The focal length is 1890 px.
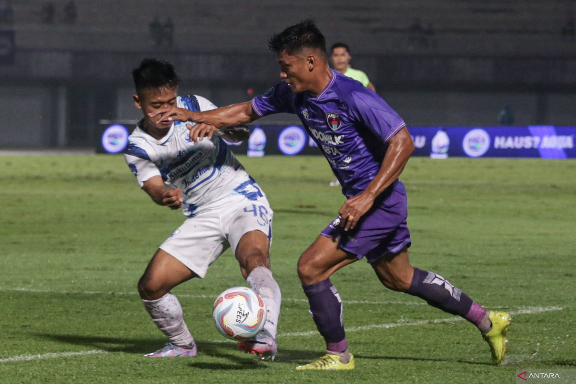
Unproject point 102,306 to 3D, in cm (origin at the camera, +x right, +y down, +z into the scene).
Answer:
(-141, 87, 1433)

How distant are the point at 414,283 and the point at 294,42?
59.0 inches

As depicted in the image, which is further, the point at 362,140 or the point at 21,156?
the point at 21,156

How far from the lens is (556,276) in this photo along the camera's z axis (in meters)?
17.0

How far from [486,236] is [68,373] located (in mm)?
14010

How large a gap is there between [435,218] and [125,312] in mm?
13436

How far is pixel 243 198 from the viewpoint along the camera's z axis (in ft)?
37.8

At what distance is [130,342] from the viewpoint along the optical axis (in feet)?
38.8

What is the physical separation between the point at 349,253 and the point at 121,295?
5748 mm

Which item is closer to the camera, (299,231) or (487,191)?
(299,231)

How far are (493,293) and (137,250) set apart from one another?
6254 mm

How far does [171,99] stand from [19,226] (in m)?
14.1

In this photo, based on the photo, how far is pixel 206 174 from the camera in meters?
11.6

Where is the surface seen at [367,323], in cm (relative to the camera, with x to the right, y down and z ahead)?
(54, 89, 1286)

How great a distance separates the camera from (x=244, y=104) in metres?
11.2

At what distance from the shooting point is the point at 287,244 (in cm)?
2153

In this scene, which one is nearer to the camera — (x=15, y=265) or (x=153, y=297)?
(x=153, y=297)

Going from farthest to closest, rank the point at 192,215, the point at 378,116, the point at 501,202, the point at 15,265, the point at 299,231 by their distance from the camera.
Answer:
the point at 501,202, the point at 299,231, the point at 15,265, the point at 192,215, the point at 378,116

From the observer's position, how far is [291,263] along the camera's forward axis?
18844mm

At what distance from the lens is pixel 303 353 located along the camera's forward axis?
11016 millimetres

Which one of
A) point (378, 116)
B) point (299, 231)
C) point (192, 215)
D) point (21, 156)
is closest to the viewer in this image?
point (378, 116)

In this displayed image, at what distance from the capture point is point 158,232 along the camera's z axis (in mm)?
23891

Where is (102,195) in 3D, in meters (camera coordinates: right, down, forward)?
(-3.31, 0.06, 33.78)
